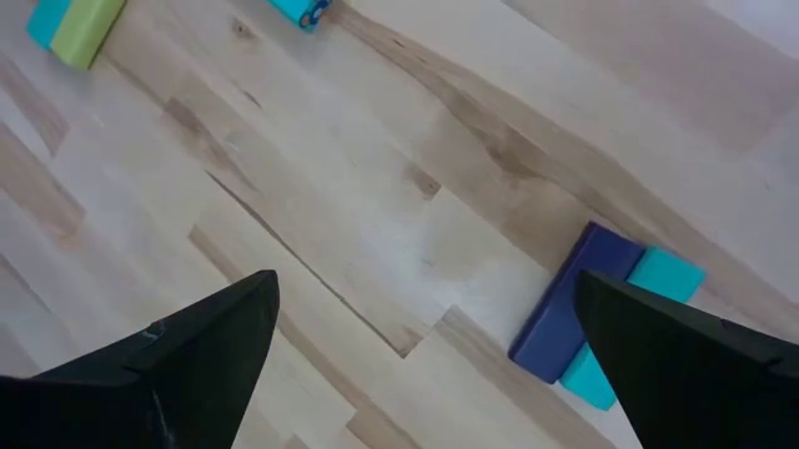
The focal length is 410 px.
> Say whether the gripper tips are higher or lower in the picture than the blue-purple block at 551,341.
The gripper tips are higher in the picture.
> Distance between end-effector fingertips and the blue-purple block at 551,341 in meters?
The gap is 0.106 meters.
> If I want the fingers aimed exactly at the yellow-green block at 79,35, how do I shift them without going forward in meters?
The offset is 0.220 meters left and 0.078 meters up.
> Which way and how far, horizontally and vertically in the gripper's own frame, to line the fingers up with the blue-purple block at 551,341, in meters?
In the gripper's frame, pointing the fingers straight at the blue-purple block at 551,341 calls for a shift of 0.061 meters right and 0.062 meters down.
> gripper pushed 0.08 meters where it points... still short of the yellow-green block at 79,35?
Yes
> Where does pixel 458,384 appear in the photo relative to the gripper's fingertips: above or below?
Pixel 458,384 appears below the gripper's fingertips in the photo.
